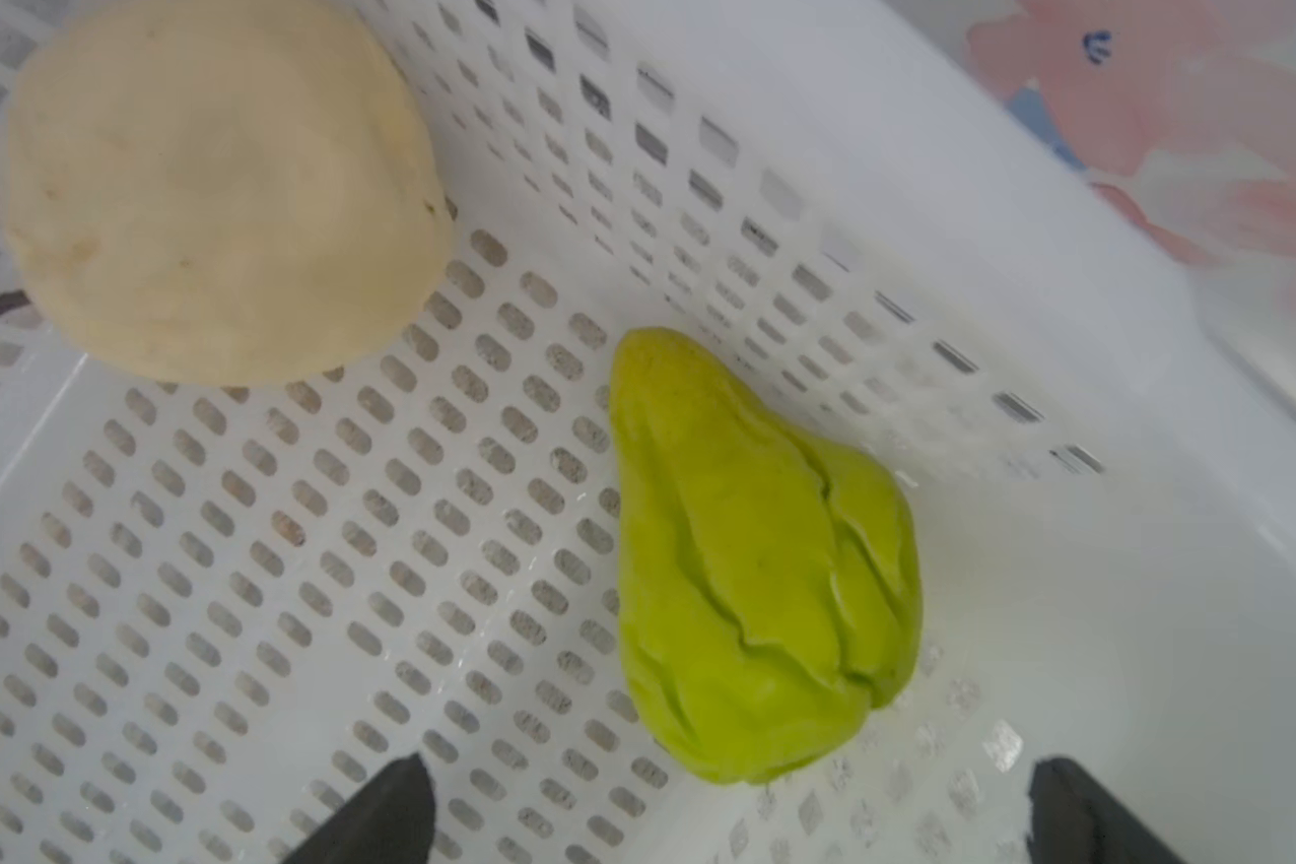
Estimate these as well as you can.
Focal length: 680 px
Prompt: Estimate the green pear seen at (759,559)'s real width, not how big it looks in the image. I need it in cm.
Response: 6.0 cm.

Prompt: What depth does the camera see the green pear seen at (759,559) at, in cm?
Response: 12.5 cm.

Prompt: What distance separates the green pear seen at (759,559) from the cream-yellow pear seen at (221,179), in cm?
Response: 11.3 cm.

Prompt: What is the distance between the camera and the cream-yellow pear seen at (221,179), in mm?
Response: 118 mm.

